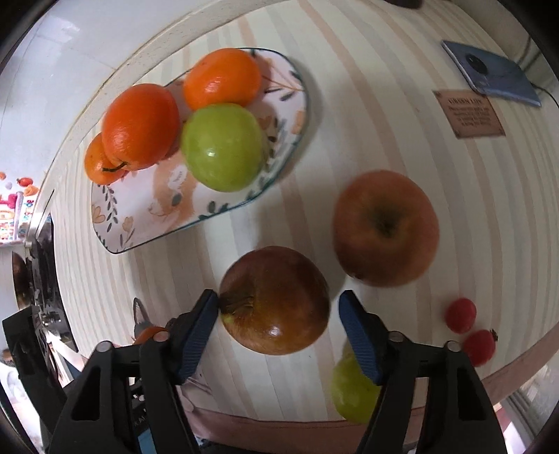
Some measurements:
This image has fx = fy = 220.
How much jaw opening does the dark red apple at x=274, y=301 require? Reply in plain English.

The breadth of the dark red apple at x=274, y=301 is about 6.0 centimetres.

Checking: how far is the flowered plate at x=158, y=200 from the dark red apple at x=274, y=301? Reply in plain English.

distance from the flowered plate at x=158, y=200 to the dark red apple at x=274, y=301 is roughly 15.6 centimetres

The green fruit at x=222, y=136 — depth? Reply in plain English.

Looking through the camera, the green fruit at x=222, y=136 is about 11.1 centimetres away.

